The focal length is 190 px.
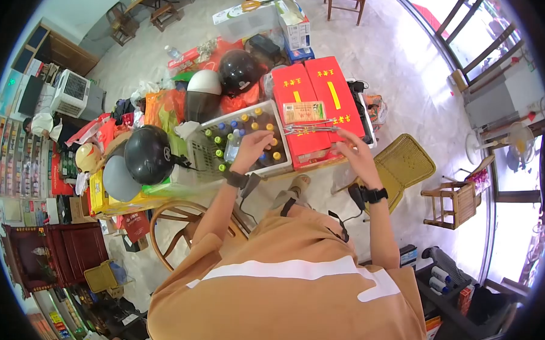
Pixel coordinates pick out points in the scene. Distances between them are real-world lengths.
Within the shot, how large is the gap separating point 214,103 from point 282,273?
0.90 meters

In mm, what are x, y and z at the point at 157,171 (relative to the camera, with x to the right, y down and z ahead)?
(-442, 5, 622)

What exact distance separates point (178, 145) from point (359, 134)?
0.75 meters

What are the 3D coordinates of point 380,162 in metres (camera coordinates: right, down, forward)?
(0.749, -0.052, 1.142)

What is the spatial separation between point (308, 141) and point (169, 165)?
0.54 metres

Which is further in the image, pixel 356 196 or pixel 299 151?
pixel 299 151

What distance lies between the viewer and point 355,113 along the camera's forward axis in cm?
55.1

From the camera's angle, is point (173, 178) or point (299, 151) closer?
point (299, 151)

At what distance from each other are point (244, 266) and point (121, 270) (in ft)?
8.99

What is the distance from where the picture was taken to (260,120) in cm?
91.0

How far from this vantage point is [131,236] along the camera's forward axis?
51.74 inches

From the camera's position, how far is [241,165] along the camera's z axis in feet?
1.51

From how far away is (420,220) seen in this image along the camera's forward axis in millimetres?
1315

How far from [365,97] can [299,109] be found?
1.10 metres

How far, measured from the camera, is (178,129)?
83.1 cm

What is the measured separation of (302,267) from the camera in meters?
0.26

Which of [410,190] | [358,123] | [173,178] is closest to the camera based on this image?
[358,123]

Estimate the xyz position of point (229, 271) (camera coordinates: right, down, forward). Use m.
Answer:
(-0.062, 0.147, 0.237)

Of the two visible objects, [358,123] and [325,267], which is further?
[358,123]

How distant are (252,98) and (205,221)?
2.326 ft

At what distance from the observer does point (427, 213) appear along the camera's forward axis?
1278 mm

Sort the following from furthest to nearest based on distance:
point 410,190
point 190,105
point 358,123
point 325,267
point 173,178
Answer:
point 410,190 → point 190,105 → point 173,178 → point 358,123 → point 325,267

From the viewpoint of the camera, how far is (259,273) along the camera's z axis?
0.24m
